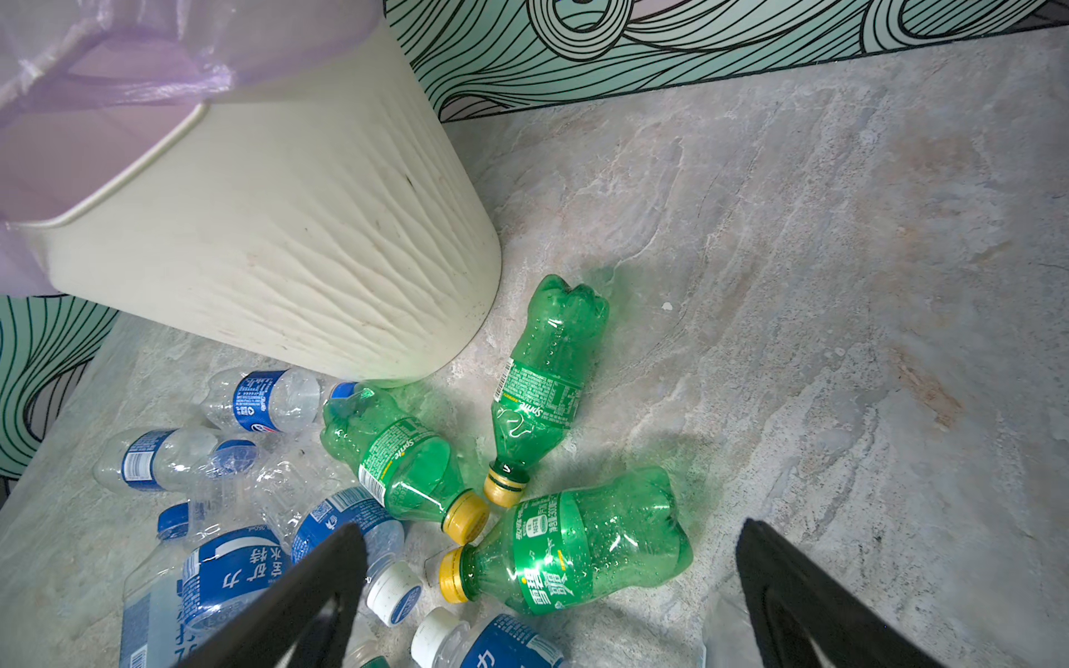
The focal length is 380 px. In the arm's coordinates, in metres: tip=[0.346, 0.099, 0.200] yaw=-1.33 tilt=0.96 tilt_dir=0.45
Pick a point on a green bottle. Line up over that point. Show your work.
Green bottle: at (580, 544)
Going straight down, the gripper lands at: (614, 534)
Offset right in the image ≈ -0.020 m
Offset up in the image ≈ -0.004 m
Image right, in the arm's axes = (cos(yaw), sin(yaw)) = (cos(-1.33), sin(-1.33)) = (0.238, -0.971)
Image up, in the arm's axes = (-sin(yaw), cos(yaw)) = (0.971, 0.238)
Move = offset right × image right + offset up × image up = -0.020 × (0.238, -0.971) + (-0.004) × (0.971, 0.238) = (-0.009, 0.018) m
Target = tip + move = (0.346, 0.099) + (-0.009, 0.018) = (0.337, 0.117) m
Length of the move = √((-0.009)² + 0.018²) = 0.02012 m
Lined up before the move (within 0.02 m)? 0.02012 ≥ 0.02, so no
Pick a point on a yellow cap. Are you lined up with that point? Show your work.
Yellow cap: at (469, 511)
Going straight down, the gripper lands at: (614, 534)
Offset right in the image ≈ -0.100 m
Offset up in the image ≈ 0.013 m
Image right, in the arm's axes = (cos(yaw), sin(yaw)) = (cos(-1.33), sin(-1.33)) = (0.238, -0.971)
Image up, in the arm's axes = (-sin(yaw), cos(yaw)) = (0.971, 0.238)
Move = offset right × image right + offset up × image up = -0.100 × (0.238, -0.971) + 0.013 × (0.971, 0.238) = (-0.011, 0.100) m
Target = tip + move = (0.346, 0.099) + (-0.011, 0.100) = (0.335, 0.199) m
Length of the move = √((-0.011)² + 0.100²) = 0.101 m
Lined up (within 0.02 m)? 0.101 ≥ 0.02, so no
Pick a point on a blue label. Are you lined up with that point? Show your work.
Blue label: at (254, 388)
Going straight down, the gripper lands at: (614, 534)
Offset right in the image ≈ -0.324 m
Offset up in the image ≈ 0.114 m
Image right, in the arm's axes = (cos(yaw), sin(yaw)) = (cos(-1.33), sin(-1.33)) = (0.238, -0.971)
Image up, in the arm's axes = (-sin(yaw), cos(yaw)) = (0.971, 0.238)
Move = offset right × image right + offset up × image up = -0.324 × (0.238, -0.971) + 0.114 × (0.971, 0.238) = (0.034, 0.342) m
Target = tip + move = (0.346, 0.099) + (0.034, 0.342) = (0.380, 0.441) m
Length of the move = √(0.034² + 0.342²) = 0.344 m
Lined up (within 0.02 m)? 0.344 ≥ 0.02, so no
